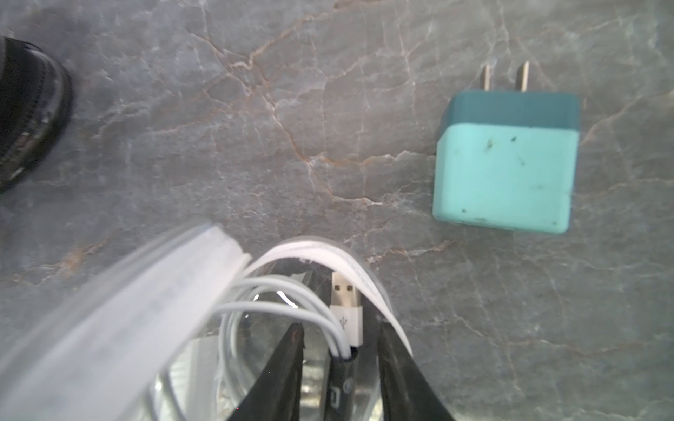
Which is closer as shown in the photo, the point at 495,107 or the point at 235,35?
the point at 495,107

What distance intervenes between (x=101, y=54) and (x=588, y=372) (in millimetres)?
301

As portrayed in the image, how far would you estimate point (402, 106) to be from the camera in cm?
11.5

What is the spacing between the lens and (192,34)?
0.466 ft

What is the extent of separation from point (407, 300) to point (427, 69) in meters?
0.10

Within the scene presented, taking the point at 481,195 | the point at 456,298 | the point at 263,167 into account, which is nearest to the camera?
the point at 481,195

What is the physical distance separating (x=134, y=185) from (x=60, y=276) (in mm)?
71

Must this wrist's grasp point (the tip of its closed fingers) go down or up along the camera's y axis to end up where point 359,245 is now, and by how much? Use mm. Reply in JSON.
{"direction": "up", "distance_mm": 33}

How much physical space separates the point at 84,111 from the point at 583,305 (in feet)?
0.93

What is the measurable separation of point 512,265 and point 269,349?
4.42 inches

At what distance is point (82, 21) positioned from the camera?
0.16 m

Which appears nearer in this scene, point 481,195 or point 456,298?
point 481,195

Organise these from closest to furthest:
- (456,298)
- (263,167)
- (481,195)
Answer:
(481,195) < (456,298) < (263,167)

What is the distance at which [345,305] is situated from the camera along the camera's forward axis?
99mm

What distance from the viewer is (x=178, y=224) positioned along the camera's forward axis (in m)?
0.13

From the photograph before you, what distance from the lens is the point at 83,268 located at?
0.459 feet

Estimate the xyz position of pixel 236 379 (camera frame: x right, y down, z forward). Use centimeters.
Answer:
(-4.7, 7.5, 10.8)

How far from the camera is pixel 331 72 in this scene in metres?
0.12

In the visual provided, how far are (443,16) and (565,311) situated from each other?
0.13 m

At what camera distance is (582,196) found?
0.320 ft

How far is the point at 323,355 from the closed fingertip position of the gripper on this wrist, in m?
0.01

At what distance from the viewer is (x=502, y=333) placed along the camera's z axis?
0.323 ft

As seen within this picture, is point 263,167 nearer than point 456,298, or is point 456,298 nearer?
point 456,298

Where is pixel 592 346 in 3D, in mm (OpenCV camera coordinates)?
(100, 52, 92)

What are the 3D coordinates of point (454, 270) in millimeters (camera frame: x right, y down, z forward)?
(51, 27, 104)

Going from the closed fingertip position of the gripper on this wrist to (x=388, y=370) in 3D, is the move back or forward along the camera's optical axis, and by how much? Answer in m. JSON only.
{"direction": "back", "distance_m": 0.020}

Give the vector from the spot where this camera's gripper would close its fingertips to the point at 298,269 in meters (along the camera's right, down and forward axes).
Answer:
(-0.020, -0.022, 0.017)
